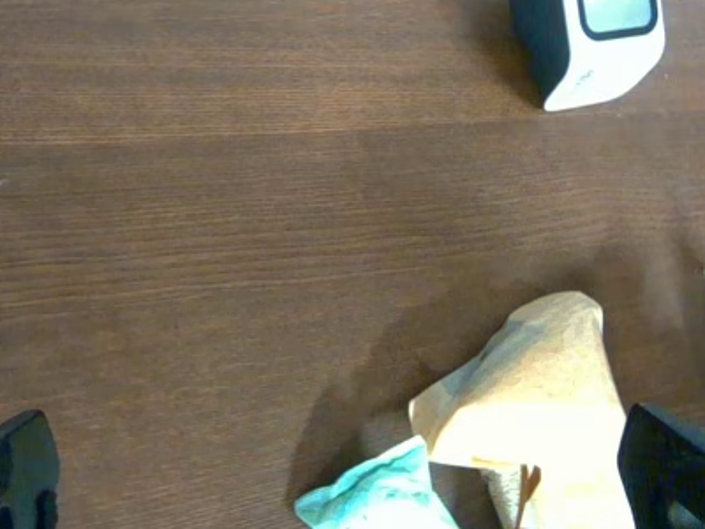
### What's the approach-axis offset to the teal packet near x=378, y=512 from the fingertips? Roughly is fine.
approximately 14 cm

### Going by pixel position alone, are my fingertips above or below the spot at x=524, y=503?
above

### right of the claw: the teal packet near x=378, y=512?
yes

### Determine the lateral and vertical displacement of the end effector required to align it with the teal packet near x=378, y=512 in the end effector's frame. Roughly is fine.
right: 2 cm and down: 19 cm

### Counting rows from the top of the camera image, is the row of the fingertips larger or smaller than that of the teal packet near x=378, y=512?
smaller

